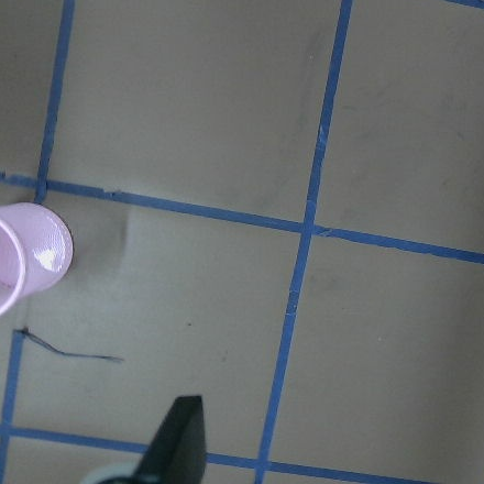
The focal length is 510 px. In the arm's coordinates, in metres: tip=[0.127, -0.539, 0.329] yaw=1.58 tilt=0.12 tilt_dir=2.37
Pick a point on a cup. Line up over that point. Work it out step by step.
Cup: pixel (19, 246)
Spot straight below the gripper: (302, 272)
Gap right in the image ≈ -0.213 m
Gap up in the image ≈ 0.039 m
Image right, in the arm's axes = (cos(yaw), sin(yaw)) = (cos(1.58), sin(1.58)) = (-0.009, 1.000)
Image up, in the arm's axes = (-sin(yaw), cos(yaw)) = (-1.000, -0.009)
Move = gap right × image right + gap up × image up = -0.213 × (-0.009, 1.000) + 0.039 × (-1.000, -0.009) = (-0.037, -0.213) m
New position = tip + move = (0.127, -0.539) + (-0.037, -0.213) = (0.090, -0.752) m
Distance to move = √((-0.037)² + (-0.213)²) = 0.216 m
Lined up already (within 0.02 m)? 0.216 ≥ 0.02, so no
